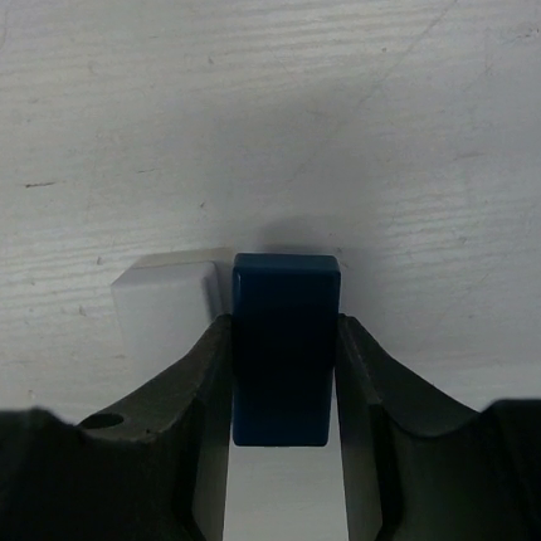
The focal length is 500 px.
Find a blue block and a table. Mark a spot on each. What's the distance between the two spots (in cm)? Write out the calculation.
Blue block: at (284, 293), depth ≈ 13.4 cm
Table: at (486, 98), depth ≈ 13.7 cm
Offset across the image ≈ 7.8 cm
Depth offset = 13.7 - 13.4 = 0.3 cm
Total distance = √(offset across the image² + depth offset²) = √(7.8² + 0.3²) = 7.8 cm
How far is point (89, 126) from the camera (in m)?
0.145
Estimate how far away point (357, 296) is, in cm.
15.8
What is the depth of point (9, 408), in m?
0.184
